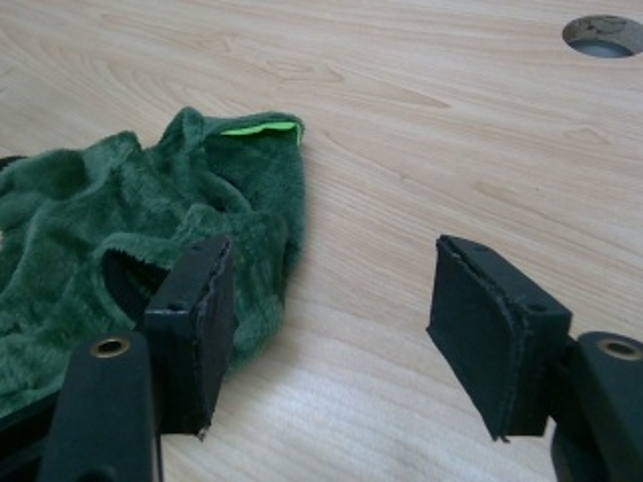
> Of the garment at pixel x=103, y=250 and the spot at pixel x=17, y=61, which sits deeper in the scene?
The spot at pixel x=17, y=61, it's more distant.
> Give me the direct distance from the spot at pixel x=17, y=61 to the garment at pixel x=103, y=250. Use centimeters.
Around 28.7 cm.
> I'd like the distance from the camera to the spot at pixel x=298, y=452. Use centimeters.
About 16.0 cm from the camera.
> What's farther from the viewpoint: the spot at pixel x=609, y=87 or the spot at pixel x=213, y=67?
The spot at pixel x=213, y=67, I'd say.
> distance the spot at pixel x=549, y=221 and the spot at pixel x=298, y=452
Use centimeters.
Just about 15.1 cm.
> Tell me: the spot at pixel x=306, y=39 or the spot at pixel x=549, y=221, which is nearer the camera?
Going with the spot at pixel x=549, y=221.
